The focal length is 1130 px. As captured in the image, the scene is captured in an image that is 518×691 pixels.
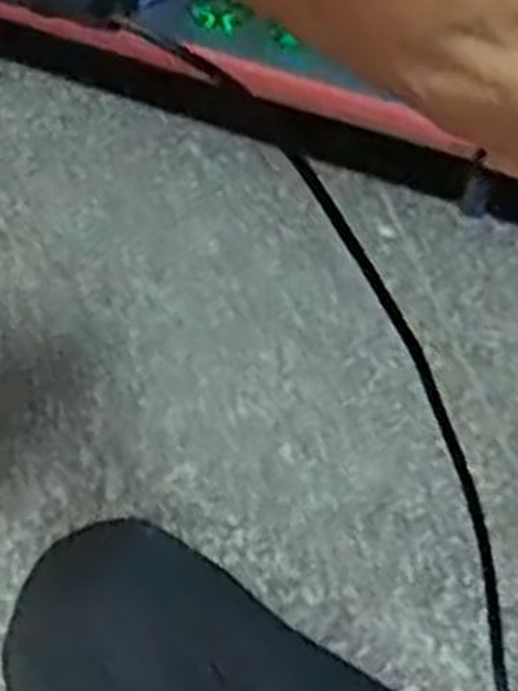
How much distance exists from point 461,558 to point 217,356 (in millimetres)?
336

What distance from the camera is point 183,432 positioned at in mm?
1209

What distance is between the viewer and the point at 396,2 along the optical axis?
0.296 m

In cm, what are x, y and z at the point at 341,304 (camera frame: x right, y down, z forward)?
(9.4, -4.9, 132.9)

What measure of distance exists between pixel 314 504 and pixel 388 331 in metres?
0.259

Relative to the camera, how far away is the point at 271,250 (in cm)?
137.4

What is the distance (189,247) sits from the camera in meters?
1.376

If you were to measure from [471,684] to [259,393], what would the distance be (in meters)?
0.366

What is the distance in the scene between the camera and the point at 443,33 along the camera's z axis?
0.290m

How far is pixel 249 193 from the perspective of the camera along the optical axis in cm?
144.5

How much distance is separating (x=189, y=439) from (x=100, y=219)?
35.7 centimetres

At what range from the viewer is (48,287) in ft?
4.354

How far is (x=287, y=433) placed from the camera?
3.970ft

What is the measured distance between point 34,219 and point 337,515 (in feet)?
1.832

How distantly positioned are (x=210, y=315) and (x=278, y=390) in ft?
0.419

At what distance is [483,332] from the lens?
1.306m

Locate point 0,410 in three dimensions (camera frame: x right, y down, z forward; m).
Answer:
(-0.271, 0.069, 1.182)

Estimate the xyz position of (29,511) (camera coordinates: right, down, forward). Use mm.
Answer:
(-223, 160, 1104)
